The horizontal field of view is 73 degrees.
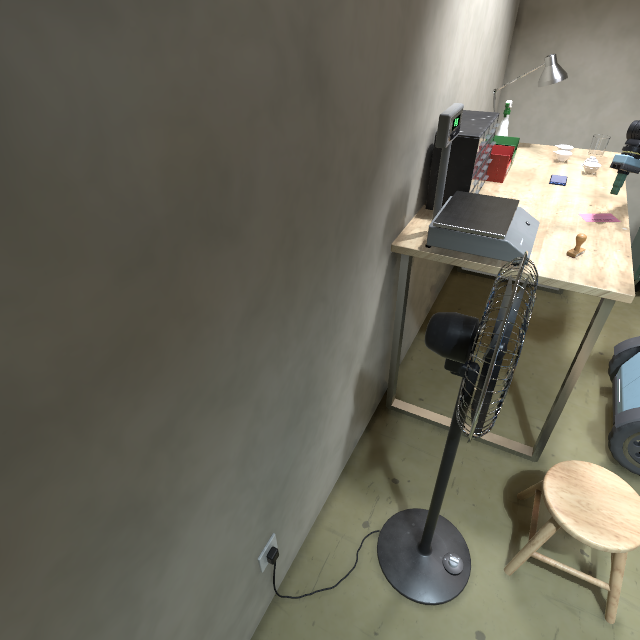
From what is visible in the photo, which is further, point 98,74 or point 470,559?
point 470,559

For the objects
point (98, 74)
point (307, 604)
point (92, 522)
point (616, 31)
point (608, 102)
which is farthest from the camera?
point (608, 102)

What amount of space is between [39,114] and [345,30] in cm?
67.3

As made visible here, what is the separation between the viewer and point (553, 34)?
101.19 inches

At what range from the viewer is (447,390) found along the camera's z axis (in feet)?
7.04

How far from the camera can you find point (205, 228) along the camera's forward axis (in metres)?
0.65

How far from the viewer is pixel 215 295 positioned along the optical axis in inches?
28.07

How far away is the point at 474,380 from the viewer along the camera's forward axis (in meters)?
0.97

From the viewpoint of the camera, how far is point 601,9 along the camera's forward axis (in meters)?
2.42

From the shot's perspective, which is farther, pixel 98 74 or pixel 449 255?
pixel 449 255

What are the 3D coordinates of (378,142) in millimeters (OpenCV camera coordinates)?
(160, -485, 1171)

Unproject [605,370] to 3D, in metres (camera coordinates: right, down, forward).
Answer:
(1.487, 0.263, 2.231)

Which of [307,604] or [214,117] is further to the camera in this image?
[307,604]

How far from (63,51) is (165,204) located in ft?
0.64

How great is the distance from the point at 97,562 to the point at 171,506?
5.81 inches

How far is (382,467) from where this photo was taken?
1810 millimetres

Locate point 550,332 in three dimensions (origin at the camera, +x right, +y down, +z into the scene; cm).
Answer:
(133.7, 7.3, 248.5)

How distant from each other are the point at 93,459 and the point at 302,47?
28.86 inches

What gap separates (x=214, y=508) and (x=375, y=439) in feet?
3.71

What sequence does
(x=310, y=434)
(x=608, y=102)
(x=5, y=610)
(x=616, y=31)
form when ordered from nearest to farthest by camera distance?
(x=5, y=610) < (x=310, y=434) < (x=616, y=31) < (x=608, y=102)

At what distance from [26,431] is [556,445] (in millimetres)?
1998

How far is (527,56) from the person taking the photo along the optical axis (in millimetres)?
2686

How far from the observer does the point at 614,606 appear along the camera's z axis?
1320mm
